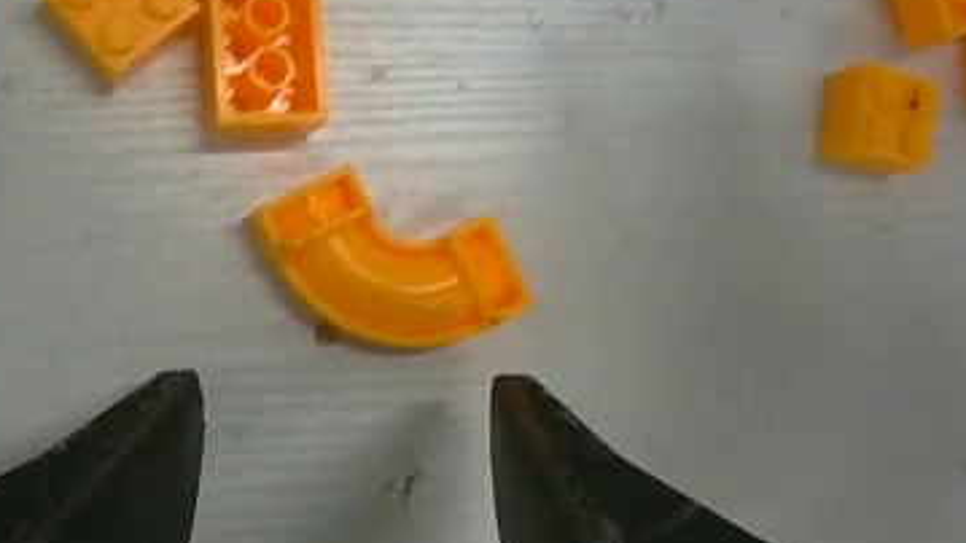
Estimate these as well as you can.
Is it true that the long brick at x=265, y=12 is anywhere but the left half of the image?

no

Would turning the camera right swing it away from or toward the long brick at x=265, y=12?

away from

